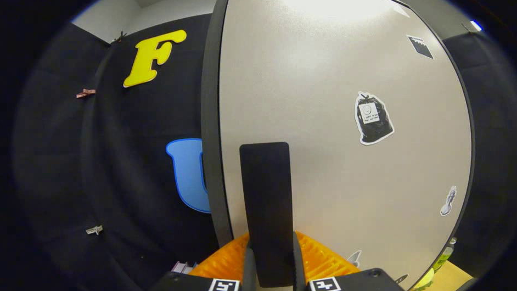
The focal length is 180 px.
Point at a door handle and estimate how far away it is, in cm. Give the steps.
Position in the image: (265, 211)
Edge pixels: (247, 217), (292, 213)
Size in the image = sqrt((292 - 247)^2 + (217 - 213)^2) = 45 px
Physical size ≈ 2.7 cm
Depth = focal length * physical size / size in the image = 180 * 2.7 / 45 = 10.8 cm
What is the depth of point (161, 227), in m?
0.507
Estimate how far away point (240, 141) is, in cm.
13.5
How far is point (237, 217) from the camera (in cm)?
14.0
